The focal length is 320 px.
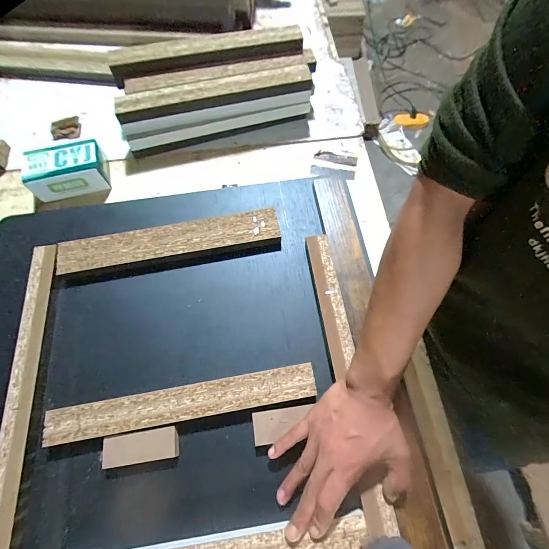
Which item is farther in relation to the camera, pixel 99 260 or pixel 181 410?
pixel 99 260

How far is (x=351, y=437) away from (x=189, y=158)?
1.656ft

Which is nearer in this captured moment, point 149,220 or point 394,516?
point 394,516

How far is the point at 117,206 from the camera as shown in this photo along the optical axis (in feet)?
1.641

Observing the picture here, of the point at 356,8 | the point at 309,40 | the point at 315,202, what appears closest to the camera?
the point at 315,202

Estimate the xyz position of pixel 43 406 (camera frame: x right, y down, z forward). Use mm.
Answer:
(-274, 157, 379)

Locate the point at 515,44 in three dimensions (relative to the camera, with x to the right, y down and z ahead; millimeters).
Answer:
(139, -132, 183)

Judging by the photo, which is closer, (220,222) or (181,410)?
(181,410)

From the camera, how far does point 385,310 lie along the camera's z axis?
1.003 ft

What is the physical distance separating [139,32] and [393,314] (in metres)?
0.766

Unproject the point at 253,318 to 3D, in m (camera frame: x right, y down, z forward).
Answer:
(-0.028, 0.059, 0.430)

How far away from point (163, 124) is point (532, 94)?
485 mm

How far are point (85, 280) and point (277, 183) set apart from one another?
1.045ft

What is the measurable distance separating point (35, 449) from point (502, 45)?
554 millimetres

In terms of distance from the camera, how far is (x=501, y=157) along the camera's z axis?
20.3cm

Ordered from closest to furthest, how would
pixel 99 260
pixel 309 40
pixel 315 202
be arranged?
1. pixel 99 260
2. pixel 315 202
3. pixel 309 40

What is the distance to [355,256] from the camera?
445 millimetres

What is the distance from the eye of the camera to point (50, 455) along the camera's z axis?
36.1 cm

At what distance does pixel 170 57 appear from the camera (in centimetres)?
50.5

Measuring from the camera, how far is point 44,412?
1.233 ft

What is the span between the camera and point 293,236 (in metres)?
0.477

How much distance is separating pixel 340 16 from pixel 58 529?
2.328m

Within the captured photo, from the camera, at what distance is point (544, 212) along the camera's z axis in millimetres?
185
